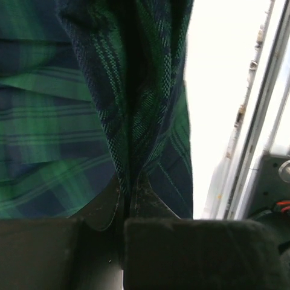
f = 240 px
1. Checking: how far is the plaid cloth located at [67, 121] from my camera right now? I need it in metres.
0.260
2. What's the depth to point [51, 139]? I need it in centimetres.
26.3
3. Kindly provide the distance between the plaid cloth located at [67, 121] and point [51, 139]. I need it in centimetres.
2.8
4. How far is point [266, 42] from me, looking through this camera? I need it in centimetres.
24.9
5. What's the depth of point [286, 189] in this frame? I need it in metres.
0.305
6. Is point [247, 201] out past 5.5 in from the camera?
yes
